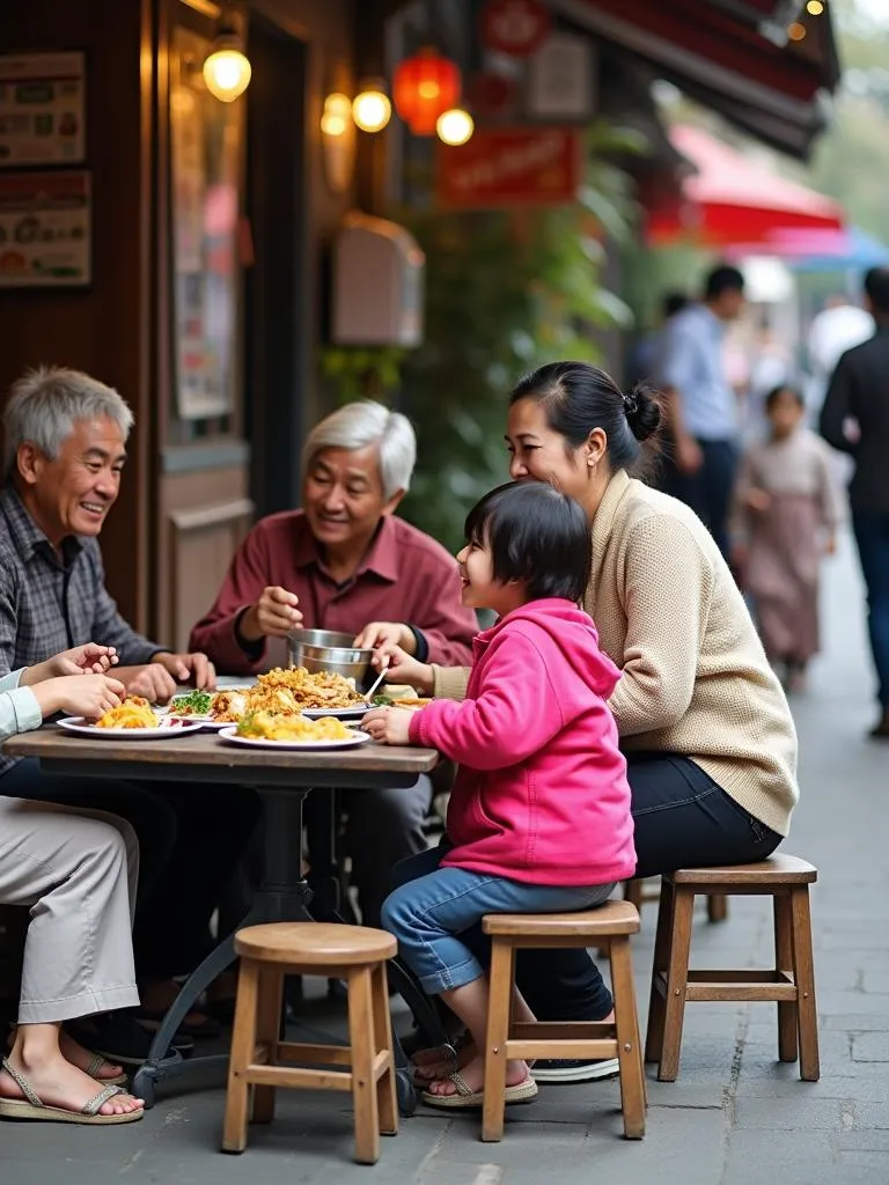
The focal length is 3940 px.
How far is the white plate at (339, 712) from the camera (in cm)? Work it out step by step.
Opposite edges: (302, 715), (369, 708)
True size ≈ 14.7 cm
Apparent size = √((369 - 302)² + (715 - 708)²) = 67 px
Distance = focal length · true size / apparent size = 3940 · 14.7 / 67 = 864.4 cm
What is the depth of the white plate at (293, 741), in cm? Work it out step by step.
Opposite edges: (218, 734), (368, 735)
True size ≈ 30.4 cm
Apparent size = √((368 - 218)² + (735 - 734)²) = 150 px
Distance = focal length · true size / apparent size = 3940 · 30.4 / 150 = 798.5 cm
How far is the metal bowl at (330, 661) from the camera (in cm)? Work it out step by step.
Opposite edges: (288, 638), (369, 669)
True size ≈ 21.1 cm
Apparent size = √((369 - 288)² + (669 - 638)²) = 87 px
Distance = focal length · true size / apparent size = 3940 · 21.1 / 87 = 955.6 cm
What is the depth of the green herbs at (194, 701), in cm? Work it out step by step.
Opposite edges: (168, 705), (211, 706)
True size ≈ 9.8 cm
Apparent size = √((211 - 168)² + (706 - 705)²) = 43 px
Distance = focal length · true size / apparent size = 3940 · 9.8 / 43 = 898.0 cm
